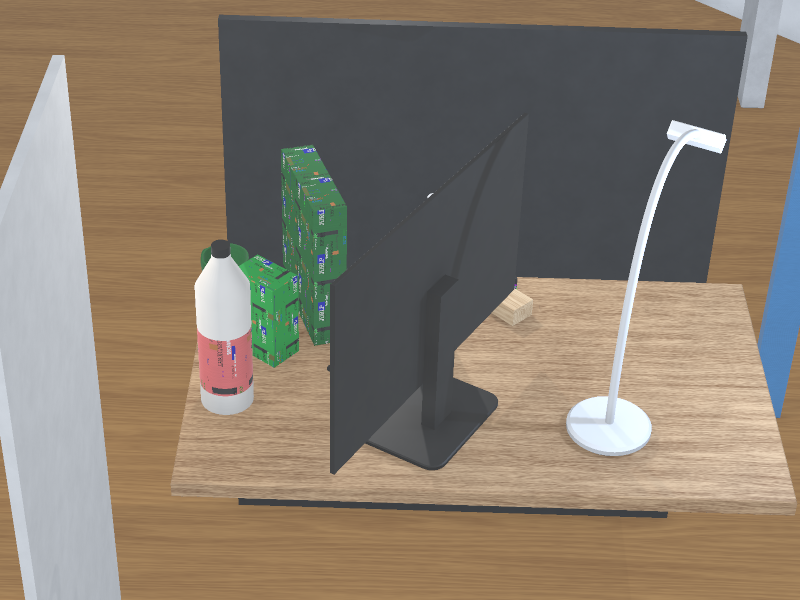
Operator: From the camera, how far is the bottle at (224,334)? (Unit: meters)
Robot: About 2.66 m.
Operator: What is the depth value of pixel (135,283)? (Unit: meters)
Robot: Maybe 4.61 m.
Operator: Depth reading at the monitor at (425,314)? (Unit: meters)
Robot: 2.60 m.
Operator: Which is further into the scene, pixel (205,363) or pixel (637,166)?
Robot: I think pixel (637,166).
